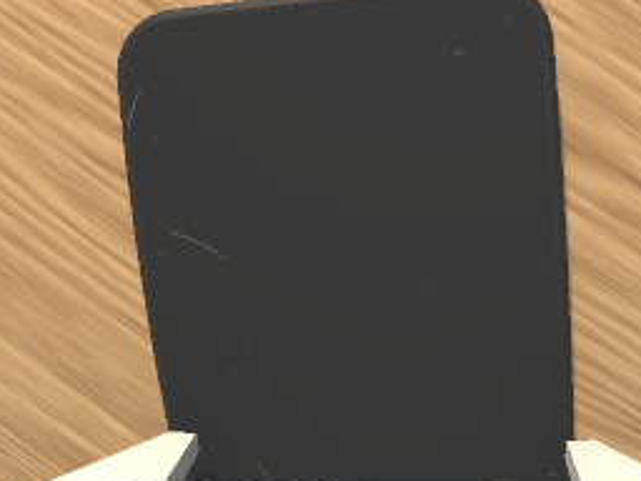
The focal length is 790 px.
[request] Does the phone at (356, 239) fall at a range of less than 30 cm from the camera? Write 1 for yes and 0 for no.
[reply] 1
[request] the depth at the spot at pixel (66, 399)? Answer in a sentence.
[reply] Looking through the camera, the spot at pixel (66, 399) is about 16.1 cm away.
[request] i need the depth for the spot at pixel (191, 276)
Answer in a sentence.
[reply] In camera coordinates, the spot at pixel (191, 276) has a depth of 14.1 cm.
[request] please estimate depth for the spot at pixel (51, 241)
Answer in a sentence.
[reply] In this image, the depth of the spot at pixel (51, 241) is roughly 15.4 cm.
[request] Tell me the distance from the viewpoint to the spot at pixel (48, 166). Answer in a sentence.
[reply] In camera coordinates, the spot at pixel (48, 166) has a depth of 15.1 cm.
[request] Say how far the spot at pixel (66, 399) is from the phone at (356, 239). Answer in a sentence.
[reply] The spot at pixel (66, 399) and the phone at (356, 239) are 7.4 cm apart.
[request] Give the 3D distance separating the spot at pixel (48, 166) and the spot at pixel (51, 241). Answer in a sentence.
[reply] Measured in 3D, the distance from the spot at pixel (48, 166) to the spot at pixel (51, 241) is 1.5 cm.
